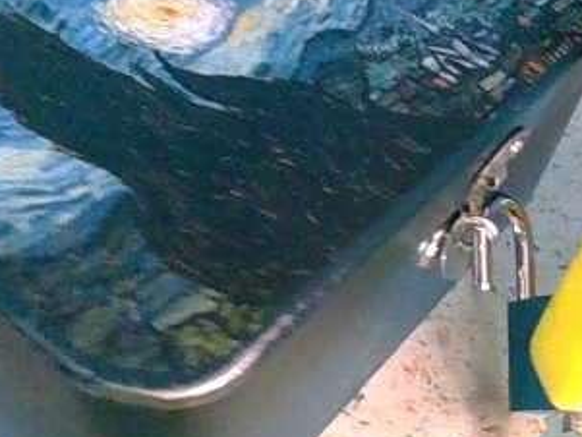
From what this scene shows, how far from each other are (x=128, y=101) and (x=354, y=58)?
0.043 m

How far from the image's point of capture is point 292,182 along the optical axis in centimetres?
11.6

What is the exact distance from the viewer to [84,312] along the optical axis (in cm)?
9.5

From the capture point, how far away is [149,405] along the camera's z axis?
0.090 meters

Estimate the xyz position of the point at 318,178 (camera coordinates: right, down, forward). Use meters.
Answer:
(0.004, -0.006, 0.117)

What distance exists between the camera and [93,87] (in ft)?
0.407

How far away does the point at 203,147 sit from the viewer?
4.66 inches

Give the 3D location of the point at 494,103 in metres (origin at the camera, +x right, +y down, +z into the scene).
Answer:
(0.038, -0.021, 0.137)

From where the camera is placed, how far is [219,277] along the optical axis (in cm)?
10.2

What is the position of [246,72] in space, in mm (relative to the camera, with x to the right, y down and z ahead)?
(-7, -25, 132)

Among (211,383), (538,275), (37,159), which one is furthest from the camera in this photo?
(538,275)

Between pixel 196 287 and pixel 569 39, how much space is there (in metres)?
0.102

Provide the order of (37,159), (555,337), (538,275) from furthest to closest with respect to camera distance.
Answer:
1. (538,275)
2. (555,337)
3. (37,159)

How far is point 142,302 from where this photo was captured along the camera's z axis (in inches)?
3.82

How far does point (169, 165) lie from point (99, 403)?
0.124ft

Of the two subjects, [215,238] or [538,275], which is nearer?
[215,238]

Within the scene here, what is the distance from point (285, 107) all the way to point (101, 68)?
3.1cm

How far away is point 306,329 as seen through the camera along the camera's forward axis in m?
0.104

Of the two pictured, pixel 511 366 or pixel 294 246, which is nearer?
pixel 294 246

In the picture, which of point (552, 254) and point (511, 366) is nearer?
point (511, 366)

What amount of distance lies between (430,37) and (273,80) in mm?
37

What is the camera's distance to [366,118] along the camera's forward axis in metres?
0.129

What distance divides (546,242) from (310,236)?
13.5cm
